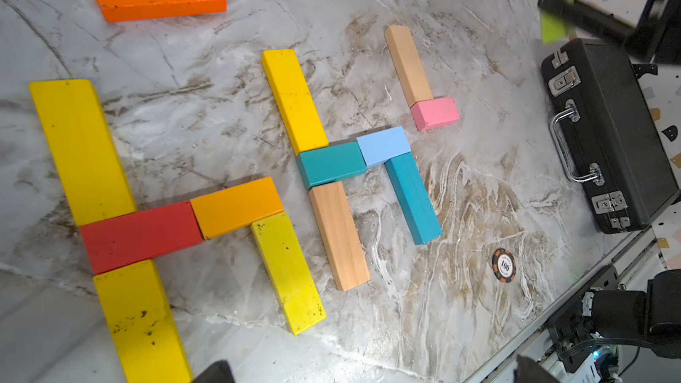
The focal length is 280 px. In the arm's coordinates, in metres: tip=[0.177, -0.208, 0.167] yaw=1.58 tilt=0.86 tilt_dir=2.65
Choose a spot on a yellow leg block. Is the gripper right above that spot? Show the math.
Yellow leg block: at (134, 303)
Spot straight below the gripper: (279, 327)
Error right in the image ≈ -0.093 m
Error up in the image ≈ 0.020 m
Image right, in the arm's axes = (cos(yaw), sin(yaw)) = (cos(1.58), sin(1.58)) = (-0.009, 1.000)
Image up, in the arm's axes = (-sin(yaw), cos(yaw)) = (-1.000, -0.009)
Move = error right × image right + error up × image up = -0.093 × (-0.009, 1.000) + 0.020 × (-1.000, -0.009) = (-0.019, -0.093) m
New position = tip + move = (0.177, -0.208) + (-0.019, -0.093) = (0.158, -0.301) m
Distance to move = √((-0.019)² + (-0.093)²) = 0.095 m
Lined up (within 0.02 m)? 0.095 ≥ 0.02, so no
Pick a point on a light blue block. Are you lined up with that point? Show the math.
Light blue block: at (401, 166)
Spot straight below the gripper: (279, 327)
Error right in the image ≈ 0.109 m
Error up in the image ≈ 0.143 m
Image right, in the arm's axes = (cos(yaw), sin(yaw)) = (cos(1.58), sin(1.58)) = (-0.009, 1.000)
Image up, in the arm's axes = (-sin(yaw), cos(yaw)) = (-1.000, -0.009)
Move = error right × image right + error up × image up = 0.109 × (-0.009, 1.000) + 0.143 × (-1.000, -0.009) = (-0.144, 0.108) m
New position = tip + move = (0.177, -0.208) + (-0.144, 0.108) = (0.033, -0.100) m
Distance to move = √((-0.144)² + 0.108²) = 0.180 m
Lined up (within 0.02 m)? 0.180 ≥ 0.02, so no
